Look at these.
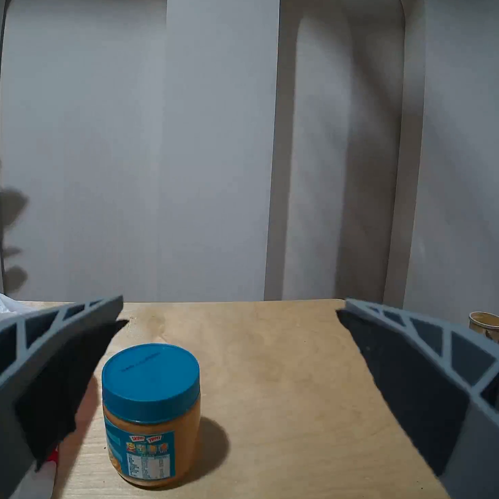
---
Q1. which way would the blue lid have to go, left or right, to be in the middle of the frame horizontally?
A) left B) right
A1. B)

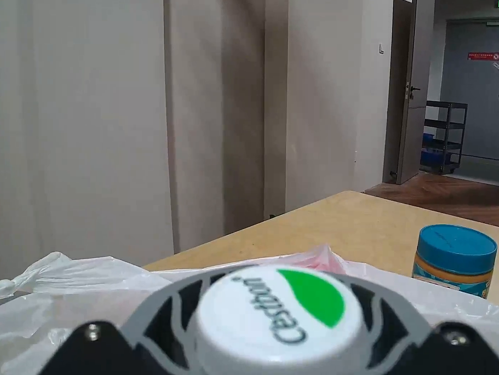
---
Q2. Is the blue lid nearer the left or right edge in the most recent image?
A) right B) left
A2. A)

